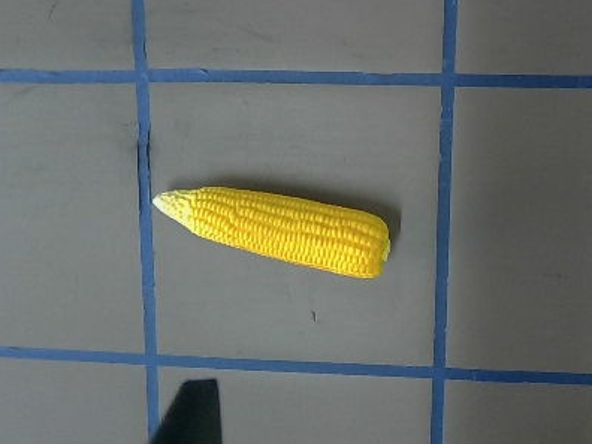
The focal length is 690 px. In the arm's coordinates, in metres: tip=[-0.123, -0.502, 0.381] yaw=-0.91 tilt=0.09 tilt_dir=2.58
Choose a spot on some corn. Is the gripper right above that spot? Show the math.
Corn: at (275, 229)
Spot straight below the gripper: (428, 152)
Gap right in the image ≈ -0.110 m
Gap up in the image ≈ -0.051 m
Image right, in the arm's axes = (cos(yaw), sin(yaw)) = (cos(-0.91), sin(-0.91)) = (0.614, -0.790)
Image up, in the arm's axes = (-sin(yaw), cos(yaw)) = (0.790, 0.614)
Move = gap right · image right + gap up · image up = -0.110 · (0.614, -0.790) + (-0.051) · (0.790, 0.614) = (-0.108, 0.056) m
Goal = tip + move = (-0.123, -0.502) + (-0.108, 0.056) = (-0.231, -0.446) m
Length of the move = √((-0.108)² + 0.056²) = 0.122 m
Lined up (within 0.02 m)? 0.122 ≥ 0.02, so no
